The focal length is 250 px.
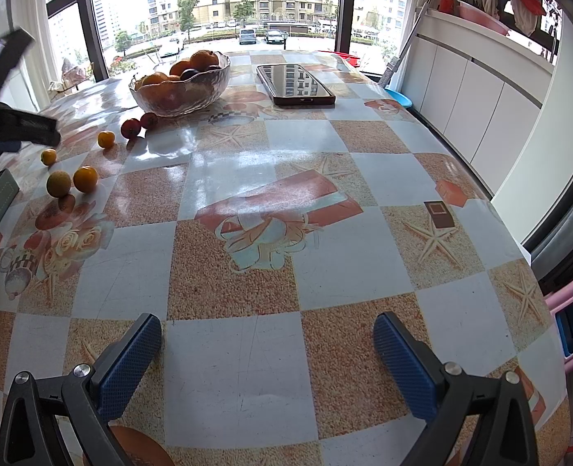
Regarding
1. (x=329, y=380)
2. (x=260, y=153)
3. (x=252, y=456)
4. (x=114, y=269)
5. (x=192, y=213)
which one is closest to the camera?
(x=252, y=456)

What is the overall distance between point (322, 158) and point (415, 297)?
0.125 m

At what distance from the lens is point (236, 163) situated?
7.30 inches

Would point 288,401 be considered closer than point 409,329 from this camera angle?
Yes

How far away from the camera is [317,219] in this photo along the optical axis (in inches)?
6.02

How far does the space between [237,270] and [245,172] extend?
0.081m

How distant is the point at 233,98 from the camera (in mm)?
271

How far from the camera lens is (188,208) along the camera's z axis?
15.4cm

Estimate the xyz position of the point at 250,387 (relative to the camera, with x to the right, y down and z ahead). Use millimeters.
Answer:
(-14, 66, 93)

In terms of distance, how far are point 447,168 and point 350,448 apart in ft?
0.761

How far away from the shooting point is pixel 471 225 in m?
0.156

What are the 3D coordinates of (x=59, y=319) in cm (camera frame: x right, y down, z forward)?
(-13.4, 5.0, 9.7)

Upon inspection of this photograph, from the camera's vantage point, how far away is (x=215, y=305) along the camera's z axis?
116 mm

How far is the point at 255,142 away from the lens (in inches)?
8.08

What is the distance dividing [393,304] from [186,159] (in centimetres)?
18.2

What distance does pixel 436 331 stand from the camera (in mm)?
110

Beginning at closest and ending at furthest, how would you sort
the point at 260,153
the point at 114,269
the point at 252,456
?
1. the point at 252,456
2. the point at 114,269
3. the point at 260,153

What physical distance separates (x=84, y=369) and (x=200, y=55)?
1.063ft

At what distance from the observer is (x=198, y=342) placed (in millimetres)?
103

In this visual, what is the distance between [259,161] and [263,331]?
0.127 metres

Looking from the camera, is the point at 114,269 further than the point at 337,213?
No

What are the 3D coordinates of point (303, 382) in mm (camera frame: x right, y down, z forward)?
(9, 64, 95)

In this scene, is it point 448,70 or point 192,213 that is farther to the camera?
point 448,70
